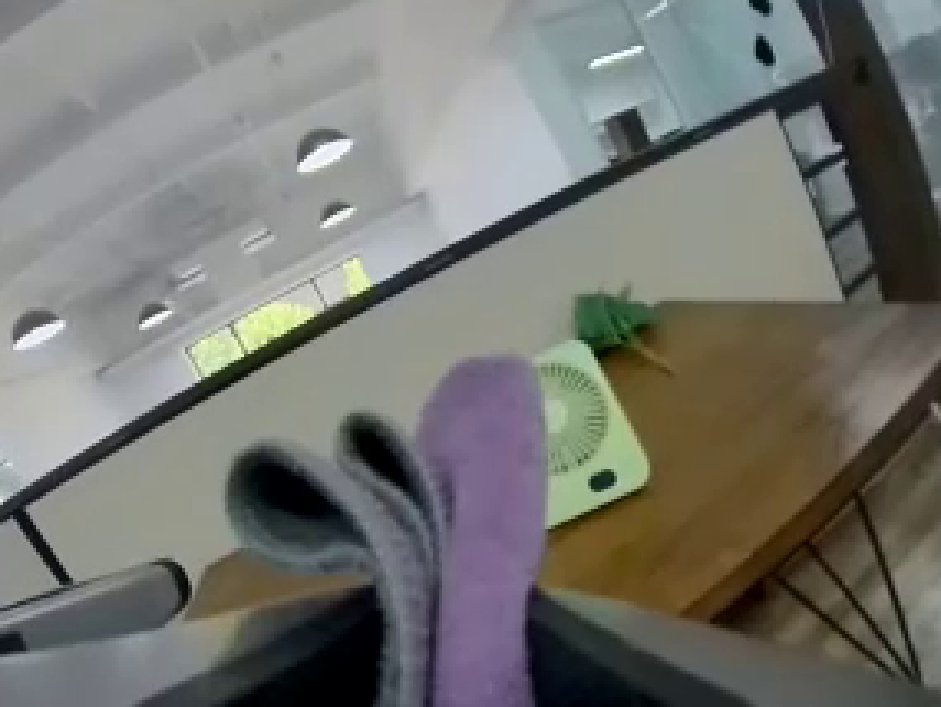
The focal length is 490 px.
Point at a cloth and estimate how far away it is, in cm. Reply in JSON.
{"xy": [460, 546], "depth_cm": 9.5}
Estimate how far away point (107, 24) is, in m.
2.615
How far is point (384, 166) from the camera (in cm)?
558.6
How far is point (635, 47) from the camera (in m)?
3.757
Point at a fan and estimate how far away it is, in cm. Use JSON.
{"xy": [589, 434], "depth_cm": 46.2}
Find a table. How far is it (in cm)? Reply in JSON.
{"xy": [787, 417], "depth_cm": 42.2}
